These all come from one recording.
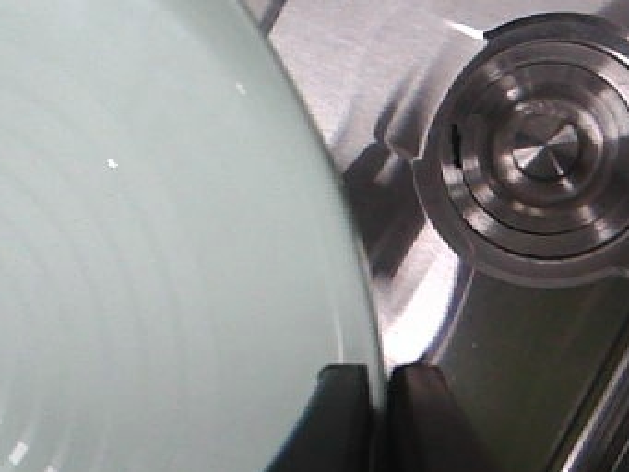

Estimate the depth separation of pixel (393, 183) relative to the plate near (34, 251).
approx. 0.300 m

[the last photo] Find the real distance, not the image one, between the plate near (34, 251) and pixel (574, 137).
approx. 0.325 m

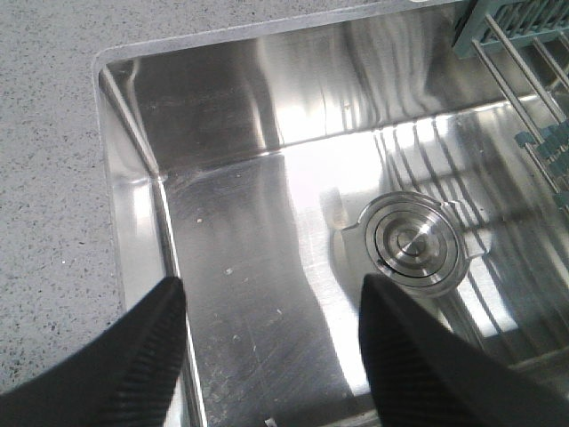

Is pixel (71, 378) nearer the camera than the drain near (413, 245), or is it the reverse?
pixel (71, 378)

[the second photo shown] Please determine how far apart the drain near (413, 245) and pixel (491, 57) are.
approx. 0.223 m

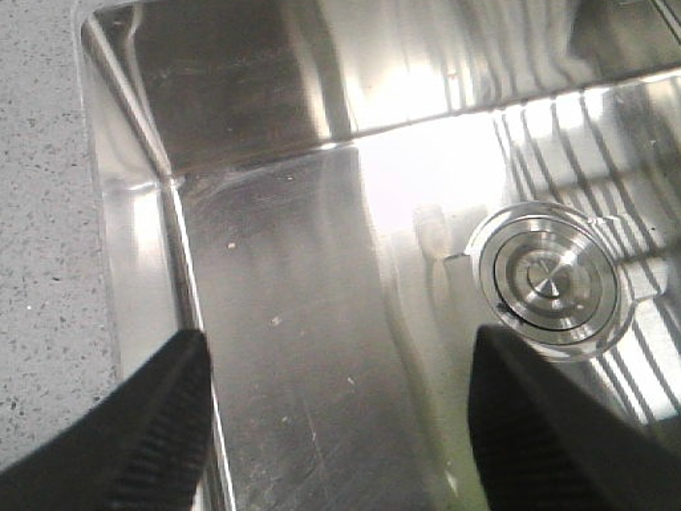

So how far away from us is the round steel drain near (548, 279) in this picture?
approx. 0.528 m

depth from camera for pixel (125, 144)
approx. 0.414 m

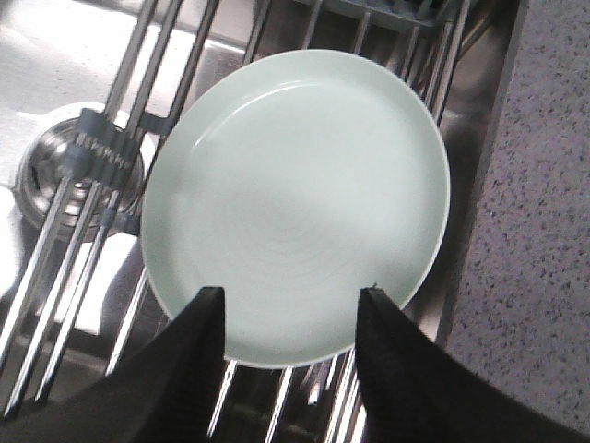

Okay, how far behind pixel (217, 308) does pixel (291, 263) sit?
approx. 0.154 m

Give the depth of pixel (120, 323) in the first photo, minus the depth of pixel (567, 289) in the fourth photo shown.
-0.067 m

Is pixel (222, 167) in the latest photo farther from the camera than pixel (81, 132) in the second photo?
no

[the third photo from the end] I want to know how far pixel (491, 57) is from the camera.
approx. 0.470 m

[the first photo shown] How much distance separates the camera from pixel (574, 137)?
approx. 0.430 m

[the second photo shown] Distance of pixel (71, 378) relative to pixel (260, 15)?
approx. 0.387 m

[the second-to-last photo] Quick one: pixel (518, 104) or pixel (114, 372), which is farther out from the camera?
pixel (518, 104)

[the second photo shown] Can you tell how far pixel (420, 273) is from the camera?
approx. 0.511 m

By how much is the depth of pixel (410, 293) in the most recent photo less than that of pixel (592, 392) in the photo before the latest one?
0.288 m

